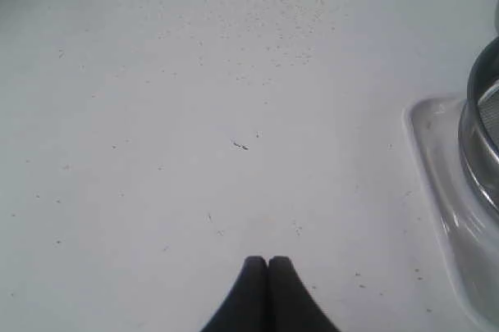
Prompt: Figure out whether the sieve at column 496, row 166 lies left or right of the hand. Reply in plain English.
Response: To bring the tool in line with the sieve at column 496, row 166, nudge it right.

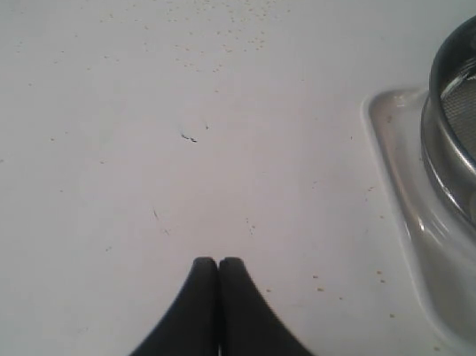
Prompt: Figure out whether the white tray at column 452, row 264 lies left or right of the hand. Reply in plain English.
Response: To bring the tool in line with the white tray at column 452, row 264, nudge it right.

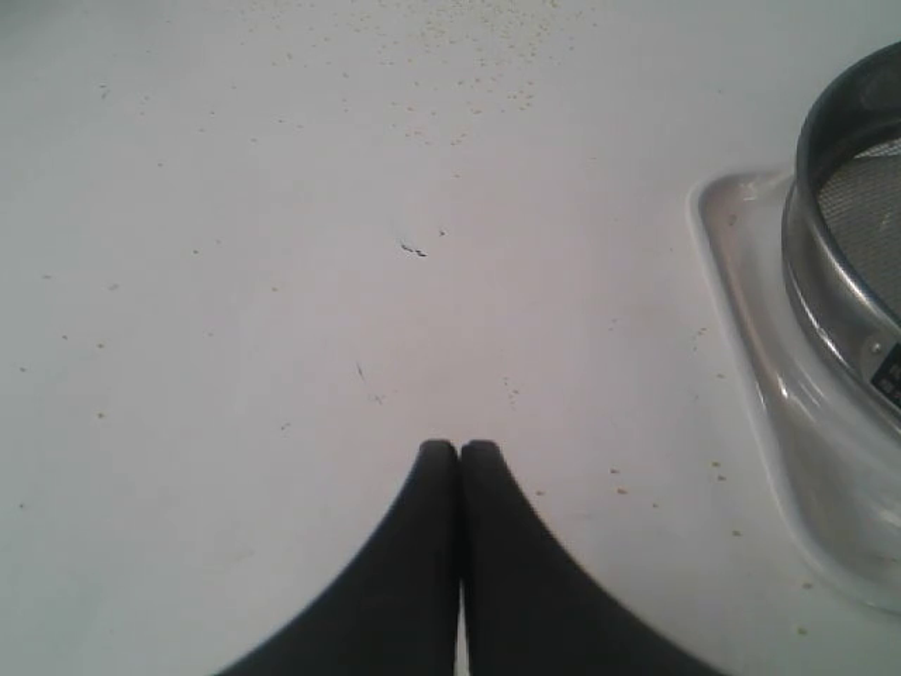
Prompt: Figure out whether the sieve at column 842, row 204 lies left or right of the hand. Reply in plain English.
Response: To bring the tool in line with the sieve at column 842, row 204, nudge it right.

